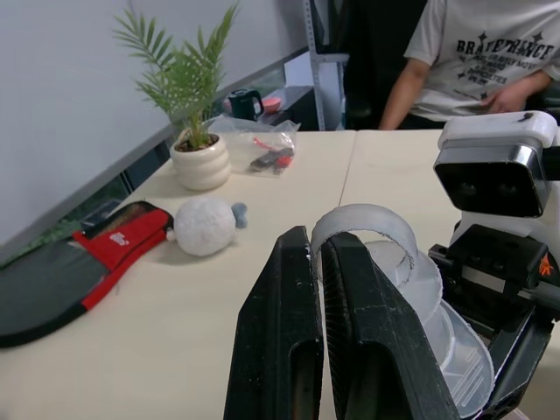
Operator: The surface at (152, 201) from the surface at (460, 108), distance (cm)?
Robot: 96.2 centimetres
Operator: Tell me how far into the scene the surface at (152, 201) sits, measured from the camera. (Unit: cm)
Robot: 58.5 centimetres
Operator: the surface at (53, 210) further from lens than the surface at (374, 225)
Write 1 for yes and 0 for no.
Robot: 1
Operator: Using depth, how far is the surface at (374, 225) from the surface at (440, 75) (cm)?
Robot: 117.5 centimetres
